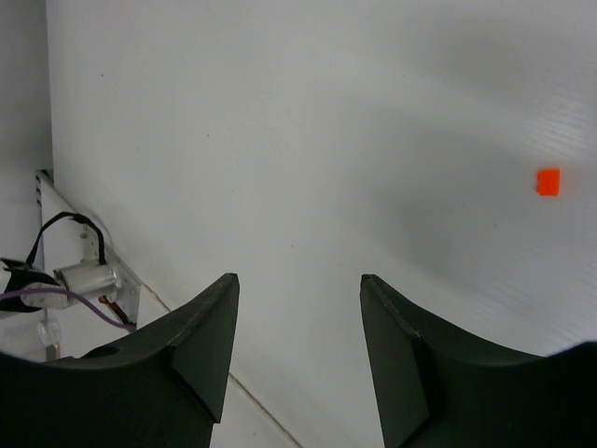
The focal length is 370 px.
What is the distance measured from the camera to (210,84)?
15.65 inches

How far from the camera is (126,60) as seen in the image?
0.489m

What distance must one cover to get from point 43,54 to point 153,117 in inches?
16.66

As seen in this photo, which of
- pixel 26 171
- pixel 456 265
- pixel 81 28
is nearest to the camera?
pixel 456 265

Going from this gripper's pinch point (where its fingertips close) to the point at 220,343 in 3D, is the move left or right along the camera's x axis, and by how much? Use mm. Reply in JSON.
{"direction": "left", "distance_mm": 24}

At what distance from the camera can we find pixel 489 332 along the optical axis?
0.880 feet

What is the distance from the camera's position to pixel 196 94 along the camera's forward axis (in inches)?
16.37

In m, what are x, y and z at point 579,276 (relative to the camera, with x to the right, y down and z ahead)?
(0.171, 0.030, 0.226)

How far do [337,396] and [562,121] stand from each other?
31.0 cm

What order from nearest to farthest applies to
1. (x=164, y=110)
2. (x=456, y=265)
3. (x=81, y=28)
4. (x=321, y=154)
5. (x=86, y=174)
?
(x=456, y=265) → (x=321, y=154) → (x=164, y=110) → (x=81, y=28) → (x=86, y=174)

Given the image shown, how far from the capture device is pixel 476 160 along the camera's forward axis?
249 mm

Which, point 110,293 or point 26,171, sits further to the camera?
point 26,171

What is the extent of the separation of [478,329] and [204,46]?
379 mm

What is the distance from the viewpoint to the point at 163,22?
0.425 meters

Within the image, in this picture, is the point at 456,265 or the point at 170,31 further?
the point at 170,31

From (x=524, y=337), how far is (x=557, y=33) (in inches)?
7.62

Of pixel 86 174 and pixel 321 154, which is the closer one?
pixel 321 154

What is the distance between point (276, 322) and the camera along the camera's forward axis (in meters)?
0.411

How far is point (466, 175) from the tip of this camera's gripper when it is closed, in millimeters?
168

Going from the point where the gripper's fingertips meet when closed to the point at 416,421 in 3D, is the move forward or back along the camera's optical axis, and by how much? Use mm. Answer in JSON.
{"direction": "back", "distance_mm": 70}

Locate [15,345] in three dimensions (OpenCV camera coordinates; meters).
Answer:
(-0.741, 0.300, 0.928)

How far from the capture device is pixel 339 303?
1.151ft

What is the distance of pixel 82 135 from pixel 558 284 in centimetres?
69.5

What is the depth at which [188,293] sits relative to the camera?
0.513 meters

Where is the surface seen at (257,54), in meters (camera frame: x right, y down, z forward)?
(-0.045, -0.166, 0.348)

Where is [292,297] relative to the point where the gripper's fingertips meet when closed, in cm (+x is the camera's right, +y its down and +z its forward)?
(-1.1, 5.1, 23.9)

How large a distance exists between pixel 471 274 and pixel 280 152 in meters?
0.202
